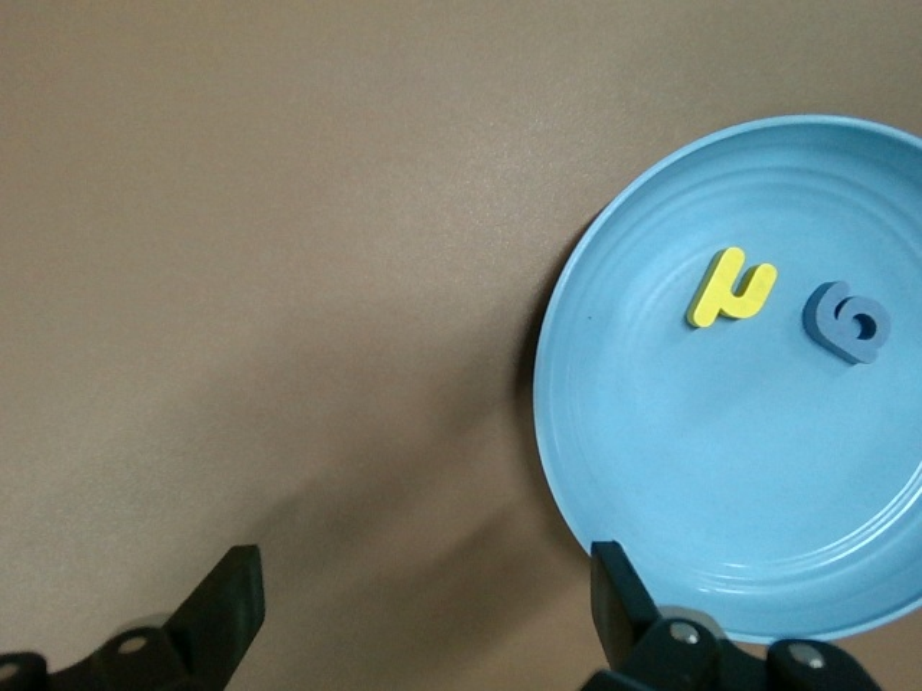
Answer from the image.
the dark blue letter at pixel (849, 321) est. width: 24 millimetres
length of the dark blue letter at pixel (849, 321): 34 millimetres
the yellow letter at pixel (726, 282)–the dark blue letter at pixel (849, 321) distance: 53 millimetres
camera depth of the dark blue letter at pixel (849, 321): 217 millimetres
